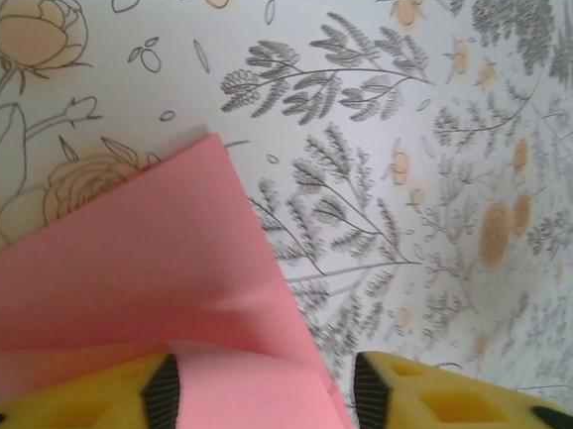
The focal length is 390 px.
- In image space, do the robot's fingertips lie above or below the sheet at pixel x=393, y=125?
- In the image, the robot's fingertips are below the sheet at pixel x=393, y=125.
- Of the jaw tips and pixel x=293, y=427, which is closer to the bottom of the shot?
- Pixel x=293, y=427 is closer to the bottom edge than the jaw tips.
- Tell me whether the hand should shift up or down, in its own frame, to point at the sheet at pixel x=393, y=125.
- Shift up.
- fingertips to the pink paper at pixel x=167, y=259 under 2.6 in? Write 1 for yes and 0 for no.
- 1
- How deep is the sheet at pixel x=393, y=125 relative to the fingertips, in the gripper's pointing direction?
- The sheet at pixel x=393, y=125 is 3.5 in ahead.
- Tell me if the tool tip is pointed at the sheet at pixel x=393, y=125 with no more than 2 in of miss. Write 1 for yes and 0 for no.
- 0
